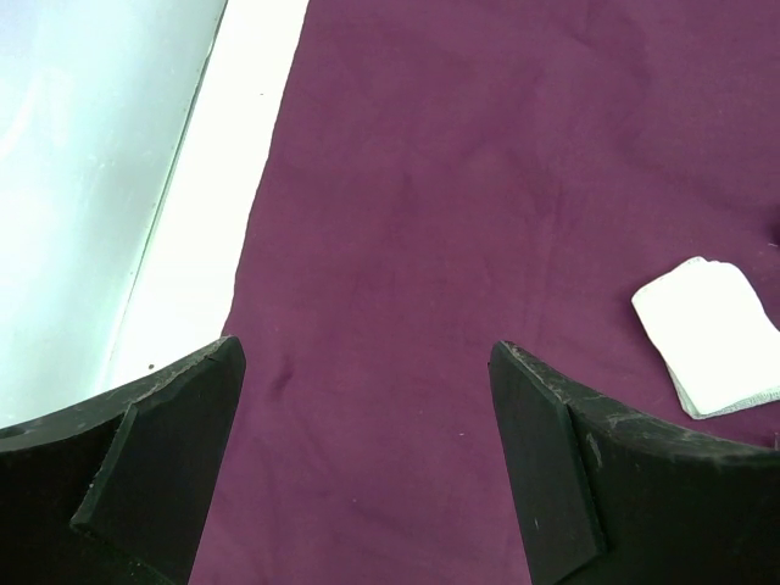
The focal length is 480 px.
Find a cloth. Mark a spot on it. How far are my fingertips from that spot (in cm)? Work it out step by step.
Where the fingertips would meet: at (363, 350), depth ≈ 14.9 cm
Cloth: at (702, 316), depth ≈ 23.0 cm
Forward = object depth − fingertip depth = 23.0 − 14.9 = 8.1 cm
Right of the fingertips ≈ 16.2 cm
Down from the fingertips ≈ -0.7 cm
Total distance = √(forward² + right² + down²) = √(8.1² + 16.2² + (-0.7)²) = 18.1 cm
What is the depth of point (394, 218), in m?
0.294
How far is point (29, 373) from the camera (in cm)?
31.5
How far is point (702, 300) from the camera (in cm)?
23.1
